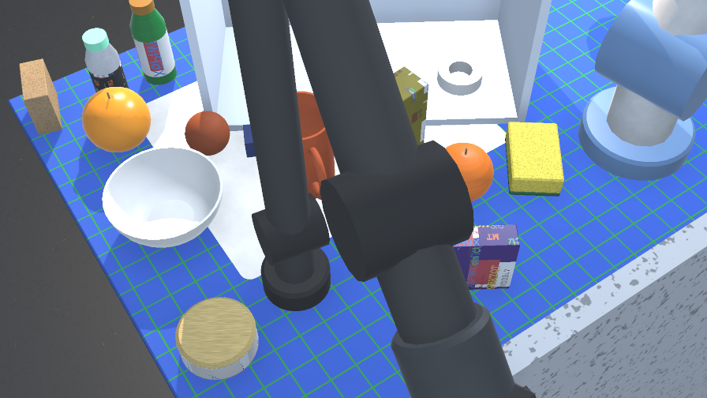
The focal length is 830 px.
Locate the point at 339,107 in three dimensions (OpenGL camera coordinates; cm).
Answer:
(-0.7, 4.8, -43.3)

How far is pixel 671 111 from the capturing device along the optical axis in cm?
94.1

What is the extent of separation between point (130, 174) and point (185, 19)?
20.0cm

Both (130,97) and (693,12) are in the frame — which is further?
(130,97)

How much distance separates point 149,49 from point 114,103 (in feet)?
0.374

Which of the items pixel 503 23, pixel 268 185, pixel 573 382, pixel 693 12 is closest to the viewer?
pixel 573 382

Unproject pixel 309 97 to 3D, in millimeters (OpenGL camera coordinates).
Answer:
(-52, 120, -984)

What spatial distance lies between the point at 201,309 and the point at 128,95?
31.0cm

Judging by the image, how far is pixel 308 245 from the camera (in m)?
0.849

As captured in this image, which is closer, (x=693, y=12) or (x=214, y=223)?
(x=693, y=12)

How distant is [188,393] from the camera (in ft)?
2.850

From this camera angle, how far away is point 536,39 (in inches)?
38.72

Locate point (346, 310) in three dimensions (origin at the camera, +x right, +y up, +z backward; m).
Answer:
(-0.008, -0.125, -0.927)

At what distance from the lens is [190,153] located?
1.005 meters

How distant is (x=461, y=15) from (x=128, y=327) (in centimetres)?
95.6

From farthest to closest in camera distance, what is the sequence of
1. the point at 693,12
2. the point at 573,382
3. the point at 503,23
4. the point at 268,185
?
the point at 503,23, the point at 693,12, the point at 268,185, the point at 573,382

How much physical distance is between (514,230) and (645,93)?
0.233 meters

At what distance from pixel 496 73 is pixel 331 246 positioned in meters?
0.356

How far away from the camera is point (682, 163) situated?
103.7 centimetres

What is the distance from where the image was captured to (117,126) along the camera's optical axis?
3.343 ft

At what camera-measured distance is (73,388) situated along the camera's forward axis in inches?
63.75

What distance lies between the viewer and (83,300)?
1.742 m

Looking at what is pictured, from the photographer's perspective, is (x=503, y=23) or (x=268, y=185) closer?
(x=268, y=185)
